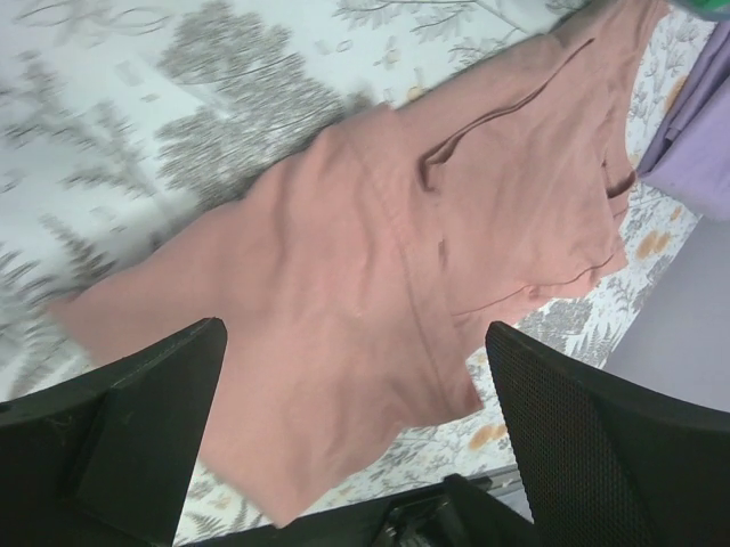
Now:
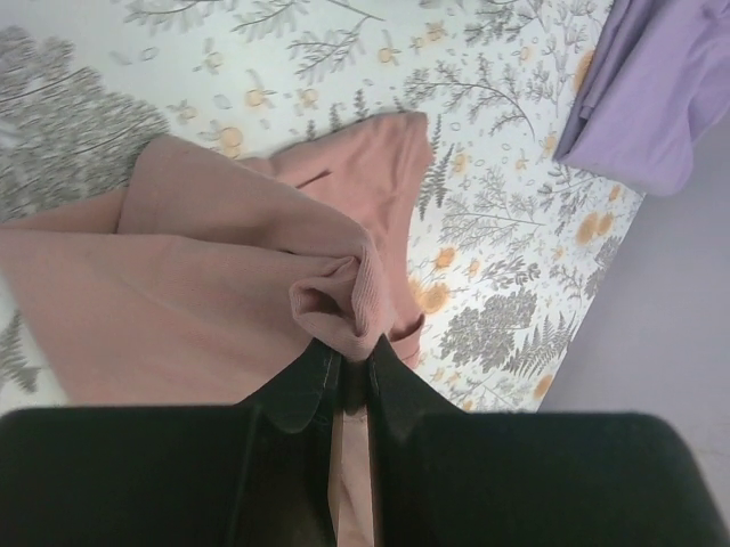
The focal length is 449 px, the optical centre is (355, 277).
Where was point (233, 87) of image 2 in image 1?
[400, 82]
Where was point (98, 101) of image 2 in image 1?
[297, 85]
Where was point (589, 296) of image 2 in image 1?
[634, 311]
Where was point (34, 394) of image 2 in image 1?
hidden
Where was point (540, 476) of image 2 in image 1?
on the gripper
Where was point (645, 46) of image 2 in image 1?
out of view
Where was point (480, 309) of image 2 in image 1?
[546, 312]
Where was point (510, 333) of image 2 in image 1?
[564, 338]
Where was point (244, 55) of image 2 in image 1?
[415, 54]
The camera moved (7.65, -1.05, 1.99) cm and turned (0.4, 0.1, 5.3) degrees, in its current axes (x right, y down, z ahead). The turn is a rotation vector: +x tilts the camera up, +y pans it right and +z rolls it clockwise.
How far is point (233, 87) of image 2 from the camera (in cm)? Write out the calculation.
In image 1: (400, 82)
Lens distortion: small
With the camera's turn undone = (400, 82) rotated by (-0.4, -0.1, -5.3) degrees = (381, 82)
Disparity in x = 381 - 233 = 148 px
Pixels from centre = 381 - 355 = 26 px
Depth = (focal length · move right - pixels from centre · move ahead) / disparity = (449 · 7.65 - 26 · 1.99) / 148 = (3434.85 - 51.74) / 148 = 3383.11 / 148 = 22.9 cm
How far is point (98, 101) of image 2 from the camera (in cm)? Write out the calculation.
In image 1: (297, 85)
Lens distortion: small
With the camera's turn undone = (297, 85) rotated by (-0.4, -0.1, -5.3) degrees = (279, 95)
Disparity in x = 279 - 98 = 181 px
Pixels from centre = 279 - 355 = -76 px
Depth = (focal length · move right - pixels from centre · move ahead) / disparity = (449 · 7.65 - (-76) · 1.99) / 181 = (3434.85 - (-151.24)) / 181 = 3586.09 / 181 = 19.8 cm
